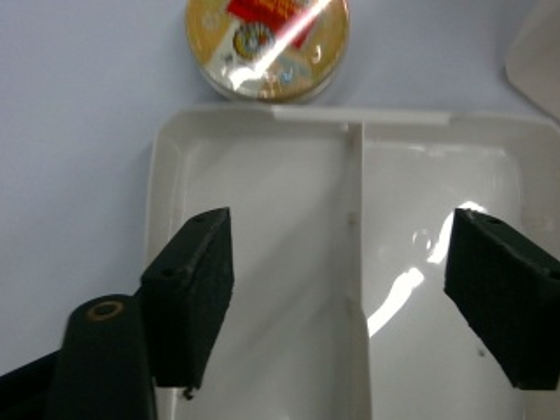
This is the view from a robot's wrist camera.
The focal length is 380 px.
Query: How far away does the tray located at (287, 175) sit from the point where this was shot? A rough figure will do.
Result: 0.18 metres
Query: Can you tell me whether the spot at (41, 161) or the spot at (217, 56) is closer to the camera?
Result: the spot at (217, 56)
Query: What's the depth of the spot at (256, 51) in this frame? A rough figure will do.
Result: 0.16 metres
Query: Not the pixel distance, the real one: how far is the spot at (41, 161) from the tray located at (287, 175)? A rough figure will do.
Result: 0.12 metres
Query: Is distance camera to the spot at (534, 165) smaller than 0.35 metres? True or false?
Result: true
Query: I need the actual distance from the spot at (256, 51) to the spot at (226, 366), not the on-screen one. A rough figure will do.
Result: 0.14 metres
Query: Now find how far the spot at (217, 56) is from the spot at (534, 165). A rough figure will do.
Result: 0.16 metres
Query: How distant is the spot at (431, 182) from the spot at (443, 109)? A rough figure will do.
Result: 0.04 metres
